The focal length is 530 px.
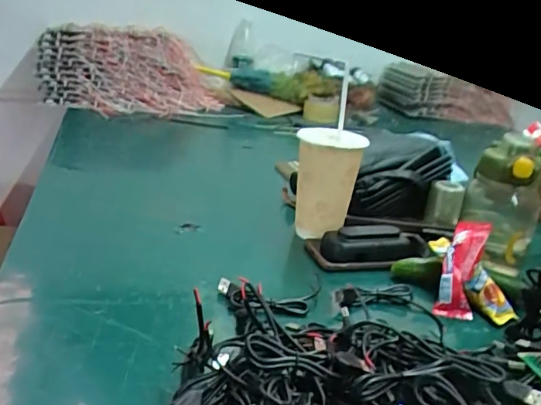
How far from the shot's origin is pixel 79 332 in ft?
1.442

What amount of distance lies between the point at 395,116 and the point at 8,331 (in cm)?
136.0

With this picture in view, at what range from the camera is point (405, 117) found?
163.3cm

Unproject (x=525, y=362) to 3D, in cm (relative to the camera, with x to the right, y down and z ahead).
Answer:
(19.1, 12.0, 39.1)

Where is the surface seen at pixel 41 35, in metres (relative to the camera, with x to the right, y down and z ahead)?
(-0.504, -0.368, 1.171)

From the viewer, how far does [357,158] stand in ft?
2.168

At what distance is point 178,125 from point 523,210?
2.744 feet

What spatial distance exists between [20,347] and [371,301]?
340 mm

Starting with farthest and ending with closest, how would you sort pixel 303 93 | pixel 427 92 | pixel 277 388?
pixel 427 92 > pixel 303 93 > pixel 277 388

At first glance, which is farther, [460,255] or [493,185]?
[493,185]

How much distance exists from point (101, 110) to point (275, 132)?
0.419 meters

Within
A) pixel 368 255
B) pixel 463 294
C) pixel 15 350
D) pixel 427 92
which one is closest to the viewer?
pixel 15 350

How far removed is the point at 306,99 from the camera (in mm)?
1528

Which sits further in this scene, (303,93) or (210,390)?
(303,93)

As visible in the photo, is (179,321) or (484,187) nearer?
(179,321)

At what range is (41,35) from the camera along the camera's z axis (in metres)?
1.171

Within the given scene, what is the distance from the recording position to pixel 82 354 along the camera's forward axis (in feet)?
1.360

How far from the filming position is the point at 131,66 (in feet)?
4.039

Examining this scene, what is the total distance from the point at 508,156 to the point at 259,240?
74.0 cm

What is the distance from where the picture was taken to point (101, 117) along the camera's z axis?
115.5 cm

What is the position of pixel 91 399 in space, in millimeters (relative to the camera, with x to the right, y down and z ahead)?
(-127, 141, 374)

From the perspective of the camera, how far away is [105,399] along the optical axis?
0.376m

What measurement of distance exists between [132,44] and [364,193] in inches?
29.70
